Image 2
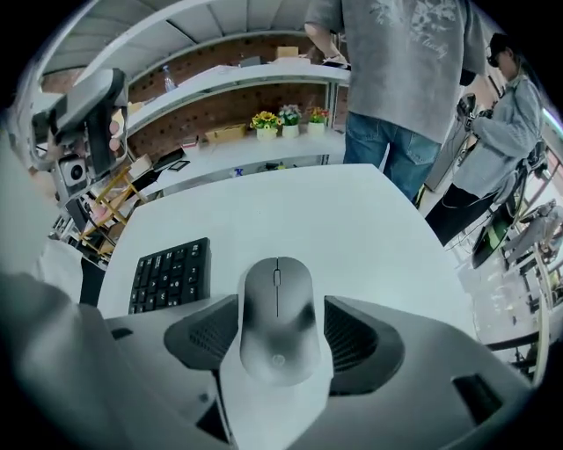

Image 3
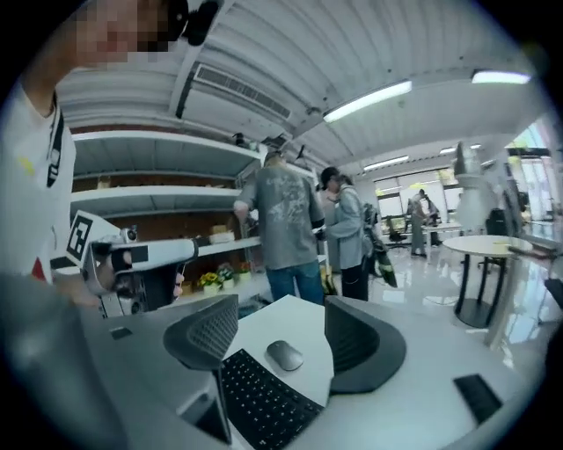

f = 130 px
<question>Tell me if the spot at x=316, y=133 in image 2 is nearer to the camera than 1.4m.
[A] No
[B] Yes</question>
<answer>[B] Yes</answer>
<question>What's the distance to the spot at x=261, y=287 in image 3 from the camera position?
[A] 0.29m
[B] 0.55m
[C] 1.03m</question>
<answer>[C] 1.03m</answer>
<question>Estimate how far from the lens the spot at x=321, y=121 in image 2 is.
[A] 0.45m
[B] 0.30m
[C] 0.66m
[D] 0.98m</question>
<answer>[C] 0.66m</answer>
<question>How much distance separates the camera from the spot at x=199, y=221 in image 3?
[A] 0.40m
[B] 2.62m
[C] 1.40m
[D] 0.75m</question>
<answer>[C] 1.40m</answer>
